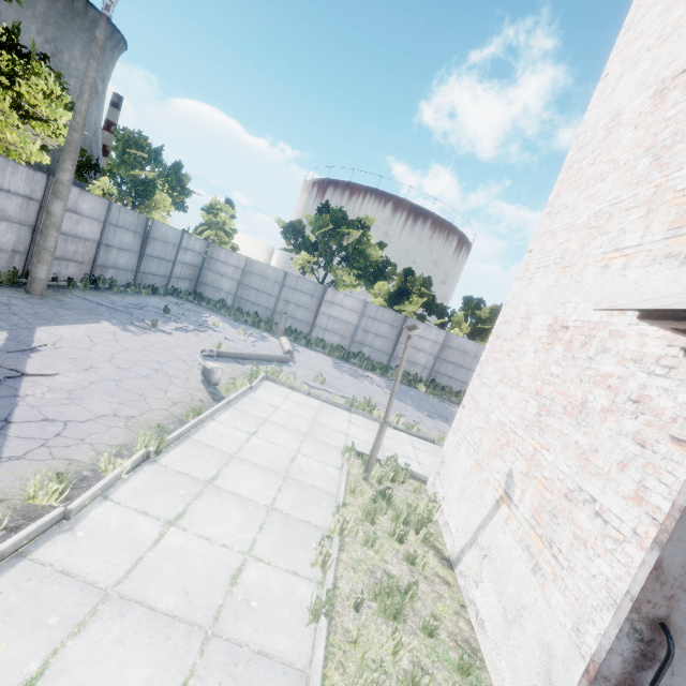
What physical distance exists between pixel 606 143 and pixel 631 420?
494 cm

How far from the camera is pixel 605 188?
5164 millimetres

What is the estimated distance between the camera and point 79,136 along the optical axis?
10406 mm

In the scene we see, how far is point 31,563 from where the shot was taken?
10.5 feet

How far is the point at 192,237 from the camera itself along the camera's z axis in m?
21.4

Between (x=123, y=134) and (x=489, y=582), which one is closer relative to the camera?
(x=489, y=582)

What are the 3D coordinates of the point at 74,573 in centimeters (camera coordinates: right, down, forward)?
(-255, 219, 325)

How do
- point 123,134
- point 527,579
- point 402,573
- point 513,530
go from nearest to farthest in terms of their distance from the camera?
point 527,579, point 513,530, point 402,573, point 123,134

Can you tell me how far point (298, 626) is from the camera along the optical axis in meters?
3.55

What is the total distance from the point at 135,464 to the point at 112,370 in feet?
12.2

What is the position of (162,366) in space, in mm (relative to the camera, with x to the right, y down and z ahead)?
(-4780, 610, 9078)

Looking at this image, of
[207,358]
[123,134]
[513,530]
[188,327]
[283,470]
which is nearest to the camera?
[513,530]

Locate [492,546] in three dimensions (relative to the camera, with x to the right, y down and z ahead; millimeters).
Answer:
(2009, 2730, 4609)

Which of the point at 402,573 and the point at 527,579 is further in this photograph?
the point at 402,573

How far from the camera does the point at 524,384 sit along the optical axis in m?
5.33

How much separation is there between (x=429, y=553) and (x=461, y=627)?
1219 mm

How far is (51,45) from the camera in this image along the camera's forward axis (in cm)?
7344

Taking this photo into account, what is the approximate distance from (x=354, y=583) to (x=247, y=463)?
2.70 m

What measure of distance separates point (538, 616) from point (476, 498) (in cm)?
205

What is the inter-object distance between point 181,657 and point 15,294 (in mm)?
12070

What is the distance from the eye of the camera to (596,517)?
127 inches

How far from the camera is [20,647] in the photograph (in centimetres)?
260

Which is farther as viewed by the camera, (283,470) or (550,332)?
(283,470)
